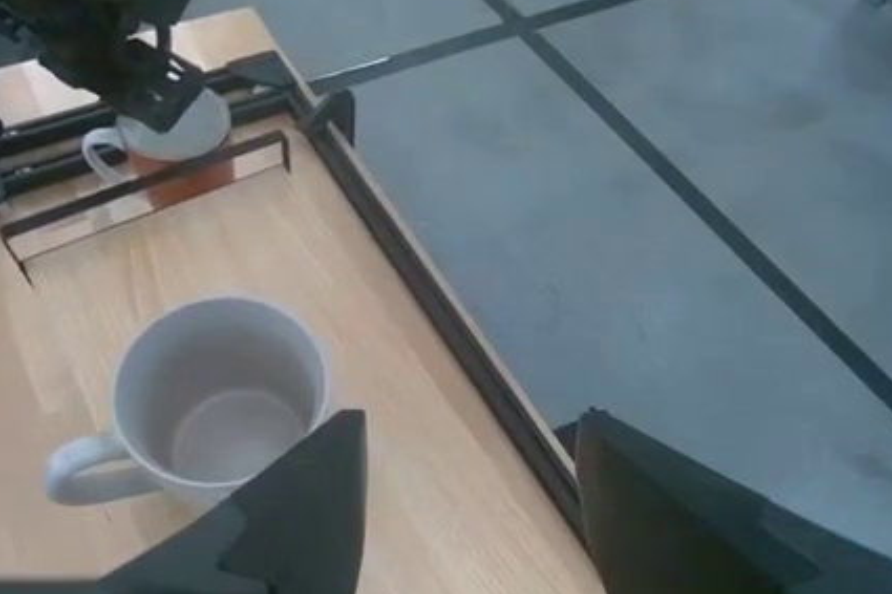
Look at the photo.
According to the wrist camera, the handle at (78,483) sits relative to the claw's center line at 11.5 cm down.
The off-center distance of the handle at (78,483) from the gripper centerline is 16.0 cm left.
